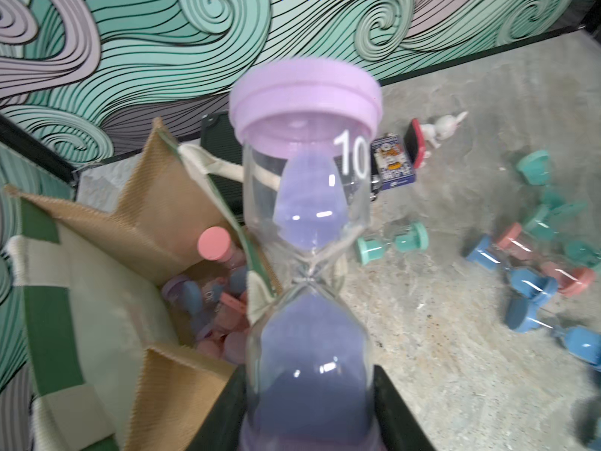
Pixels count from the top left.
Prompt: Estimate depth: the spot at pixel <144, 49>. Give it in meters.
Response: 0.437 meters

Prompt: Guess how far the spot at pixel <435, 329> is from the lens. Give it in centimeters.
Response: 35.1 centimeters

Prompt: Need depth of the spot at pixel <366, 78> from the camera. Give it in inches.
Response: 2.7 inches

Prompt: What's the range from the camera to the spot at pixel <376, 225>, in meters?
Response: 0.423 meters

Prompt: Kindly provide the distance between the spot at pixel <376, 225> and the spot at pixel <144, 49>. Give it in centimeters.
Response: 48.0 centimeters

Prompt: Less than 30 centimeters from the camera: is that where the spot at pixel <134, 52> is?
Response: No

